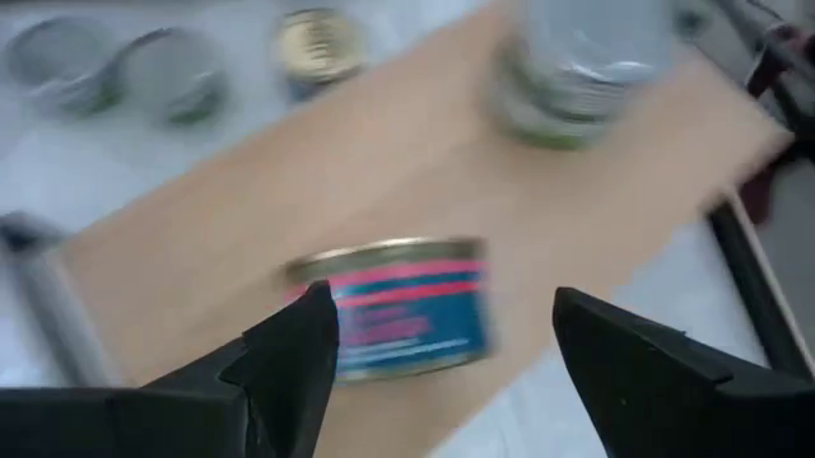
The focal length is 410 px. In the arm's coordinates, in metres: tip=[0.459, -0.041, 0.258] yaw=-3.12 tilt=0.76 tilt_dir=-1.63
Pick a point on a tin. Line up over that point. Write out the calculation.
Tin: pixel (405, 323)
Going straight down, the gripper lands at: (429, 337)
Offset right in the image ≈ -0.010 m
Offset up in the image ≈ 0.005 m
Image right, in the arm's axes = (cos(yaw), sin(yaw)) = (cos(-3.12), sin(-3.12)) = (-1.000, -0.022)
Image up, in the arm's axes = (-sin(yaw), cos(yaw)) = (0.022, -1.000)
Move = offset right × image right + offset up × image up = -0.010 × (-1.000, -0.022) + 0.005 × (0.022, -1.000) = (0.010, -0.005) m
New position = tip + move = (0.459, -0.041) + (0.010, -0.005) = (0.469, -0.046) m
Distance to move = √(0.010² + (-0.005)²) = 0.011 m
Lined up to begin with (within 0.02 m)? 0.011 < 0.02, so yes
